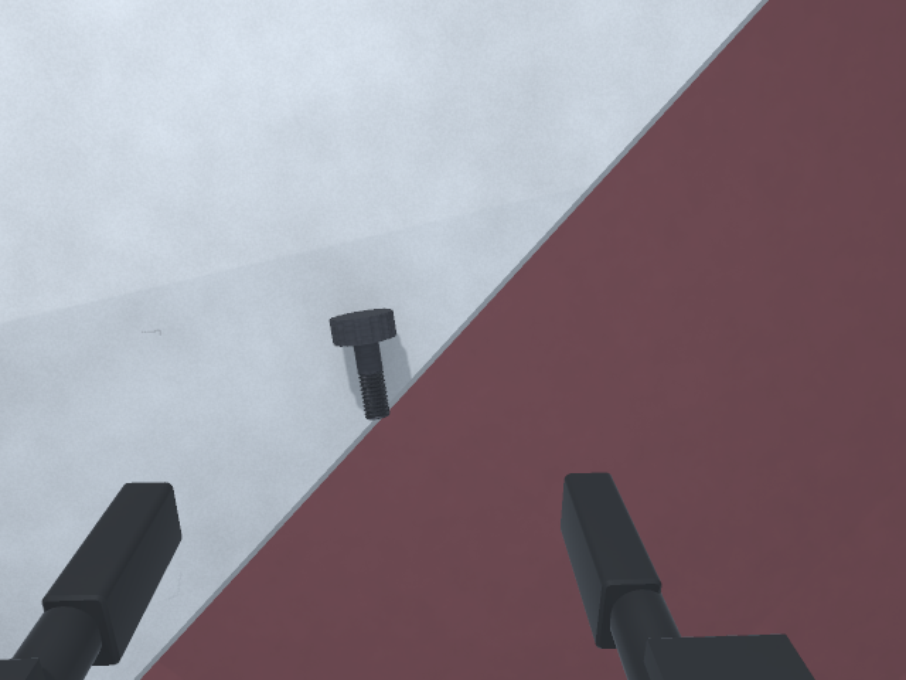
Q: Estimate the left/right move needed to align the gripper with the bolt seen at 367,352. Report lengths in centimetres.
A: Left 0.7 centimeters
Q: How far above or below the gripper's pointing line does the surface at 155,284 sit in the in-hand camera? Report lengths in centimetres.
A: Up 1.5 centimeters
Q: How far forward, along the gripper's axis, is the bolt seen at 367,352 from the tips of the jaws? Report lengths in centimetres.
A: 7.9 centimeters
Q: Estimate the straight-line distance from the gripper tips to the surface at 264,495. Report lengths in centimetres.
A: 10.4 centimeters
